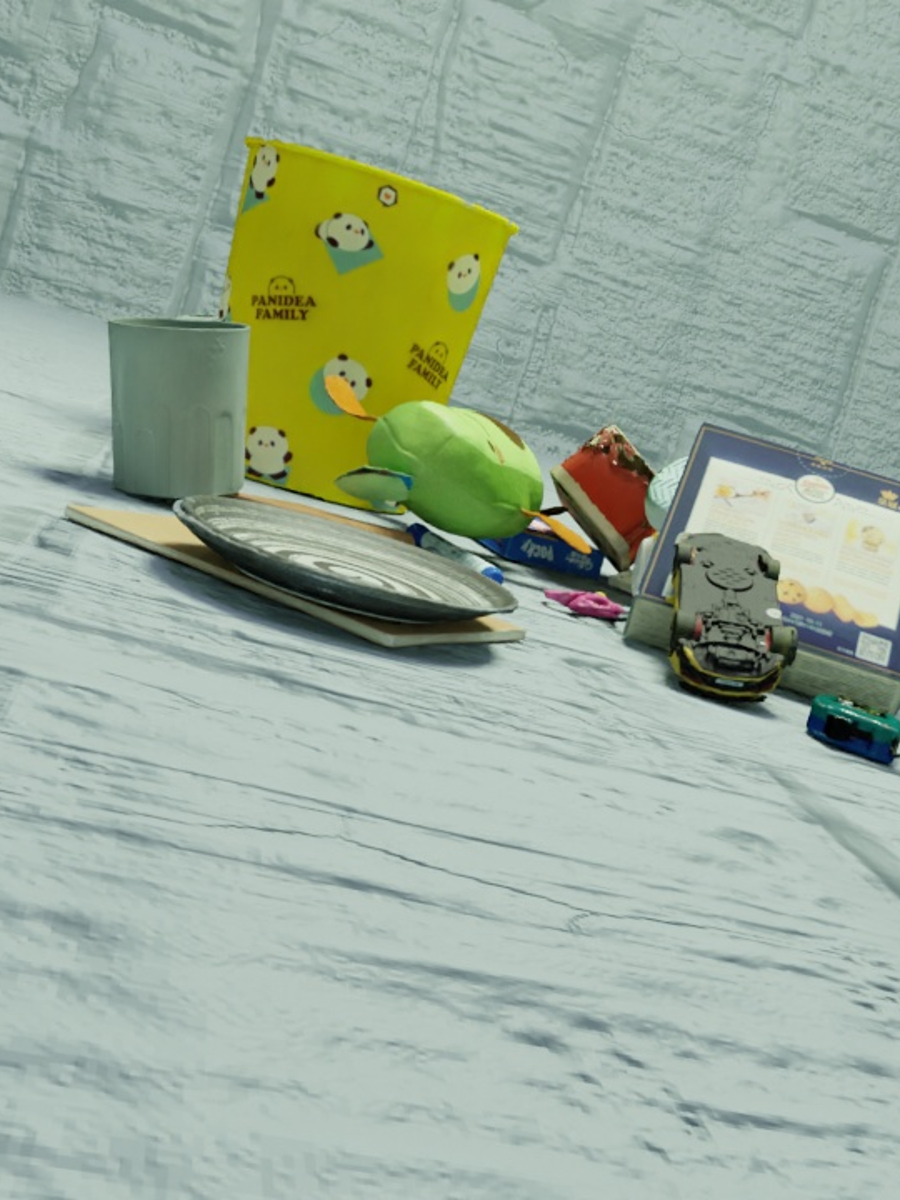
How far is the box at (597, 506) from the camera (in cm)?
121.2
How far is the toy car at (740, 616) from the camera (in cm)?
91.0
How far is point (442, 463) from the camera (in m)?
1.055
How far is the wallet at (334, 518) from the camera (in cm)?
99.7
